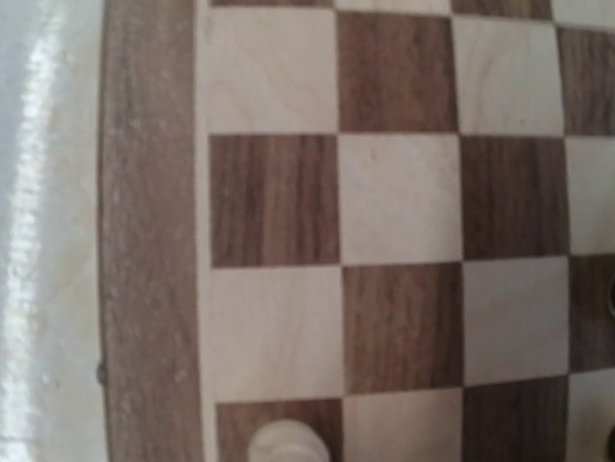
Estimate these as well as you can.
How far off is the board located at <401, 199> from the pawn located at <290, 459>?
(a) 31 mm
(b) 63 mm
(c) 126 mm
b

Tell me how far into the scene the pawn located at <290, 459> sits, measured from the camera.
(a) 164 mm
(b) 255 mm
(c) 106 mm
c

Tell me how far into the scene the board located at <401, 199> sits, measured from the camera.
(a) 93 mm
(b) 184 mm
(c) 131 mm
c

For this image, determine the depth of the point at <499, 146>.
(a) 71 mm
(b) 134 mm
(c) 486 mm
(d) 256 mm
b

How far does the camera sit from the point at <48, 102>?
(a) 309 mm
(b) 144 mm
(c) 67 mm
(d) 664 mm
b

